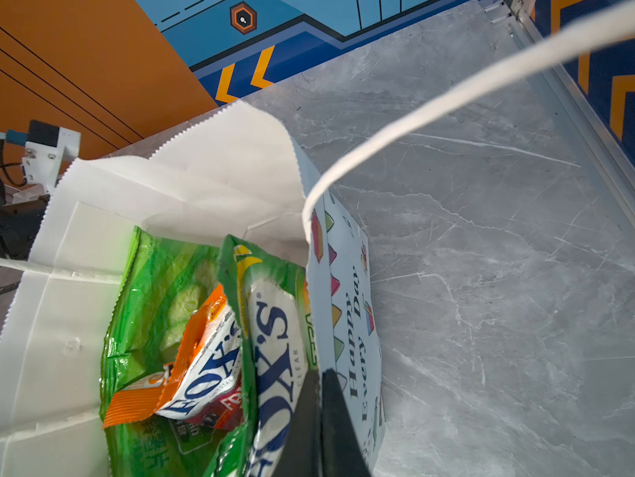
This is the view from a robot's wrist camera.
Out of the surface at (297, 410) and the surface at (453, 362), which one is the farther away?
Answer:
surface at (453, 362)
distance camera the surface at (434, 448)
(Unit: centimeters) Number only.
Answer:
29
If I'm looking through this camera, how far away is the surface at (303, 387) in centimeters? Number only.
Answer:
8
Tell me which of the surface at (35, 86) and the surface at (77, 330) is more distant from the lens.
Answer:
surface at (35, 86)
